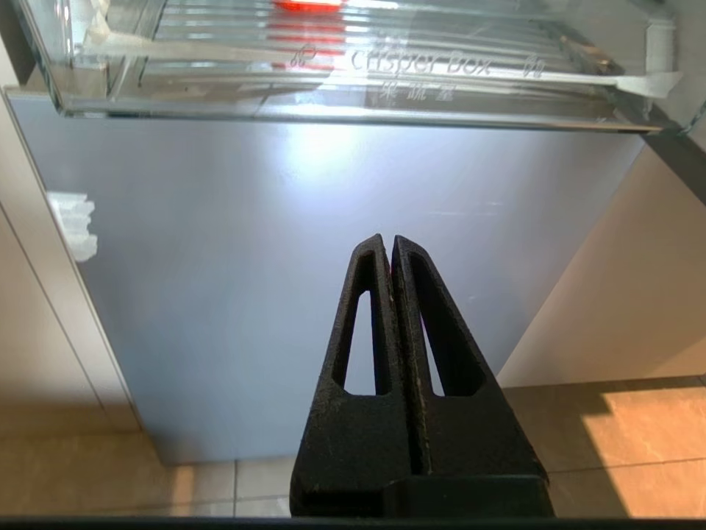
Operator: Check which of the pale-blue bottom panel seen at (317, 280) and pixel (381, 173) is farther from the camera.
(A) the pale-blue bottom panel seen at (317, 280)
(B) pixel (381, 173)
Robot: (A)
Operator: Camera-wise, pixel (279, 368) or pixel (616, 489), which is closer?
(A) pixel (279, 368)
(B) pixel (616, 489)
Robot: (A)
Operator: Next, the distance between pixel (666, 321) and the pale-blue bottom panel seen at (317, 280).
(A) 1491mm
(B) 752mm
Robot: (B)
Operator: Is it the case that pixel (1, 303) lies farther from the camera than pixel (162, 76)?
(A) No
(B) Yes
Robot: (B)
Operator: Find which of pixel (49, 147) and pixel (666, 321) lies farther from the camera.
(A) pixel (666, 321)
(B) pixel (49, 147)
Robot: (A)
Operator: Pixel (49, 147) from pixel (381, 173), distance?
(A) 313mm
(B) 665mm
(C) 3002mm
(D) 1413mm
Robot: (A)
